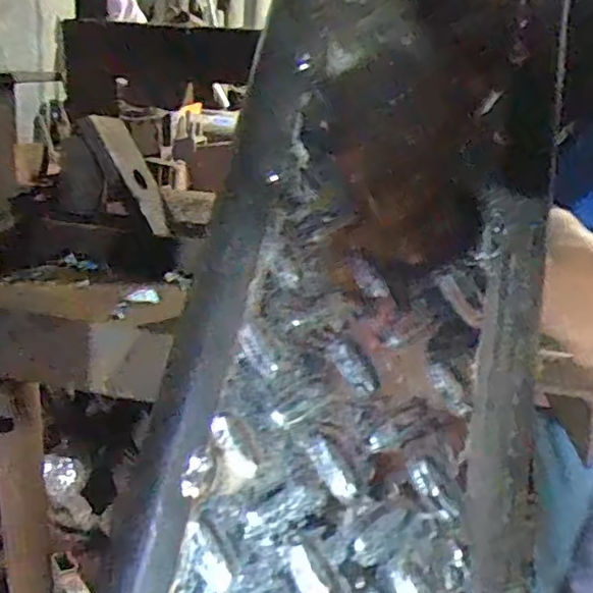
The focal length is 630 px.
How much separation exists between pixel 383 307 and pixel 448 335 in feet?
0.091

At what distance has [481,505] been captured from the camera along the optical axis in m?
0.229

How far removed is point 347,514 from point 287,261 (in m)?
0.099

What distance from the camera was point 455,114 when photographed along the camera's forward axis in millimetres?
288

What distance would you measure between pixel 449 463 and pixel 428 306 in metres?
0.061

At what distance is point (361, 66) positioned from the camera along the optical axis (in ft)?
0.957

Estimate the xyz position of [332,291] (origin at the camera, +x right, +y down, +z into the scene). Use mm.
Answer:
(14, -2, 254)

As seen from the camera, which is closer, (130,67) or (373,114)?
(373,114)

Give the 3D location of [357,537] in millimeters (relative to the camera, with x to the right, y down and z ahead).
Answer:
(21, 85, 224)

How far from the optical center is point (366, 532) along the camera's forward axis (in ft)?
0.735

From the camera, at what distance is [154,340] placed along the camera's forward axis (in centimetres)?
29.5

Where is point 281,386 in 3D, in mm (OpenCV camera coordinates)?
(-6, 34, 240)

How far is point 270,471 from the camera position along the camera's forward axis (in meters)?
0.230

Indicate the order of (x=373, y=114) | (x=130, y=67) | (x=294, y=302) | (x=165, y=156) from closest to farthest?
(x=294, y=302)
(x=373, y=114)
(x=130, y=67)
(x=165, y=156)

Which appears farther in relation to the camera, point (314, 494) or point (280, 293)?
point (280, 293)

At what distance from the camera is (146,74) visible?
0.644 metres

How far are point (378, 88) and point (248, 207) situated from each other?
85 mm

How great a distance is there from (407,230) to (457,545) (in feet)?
0.406

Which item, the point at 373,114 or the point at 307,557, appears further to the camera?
the point at 373,114

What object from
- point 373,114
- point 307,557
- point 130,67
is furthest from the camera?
point 130,67

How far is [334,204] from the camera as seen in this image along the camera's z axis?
27.1 centimetres

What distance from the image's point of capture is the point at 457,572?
0.221 meters

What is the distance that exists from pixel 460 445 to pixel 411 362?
0.036 metres
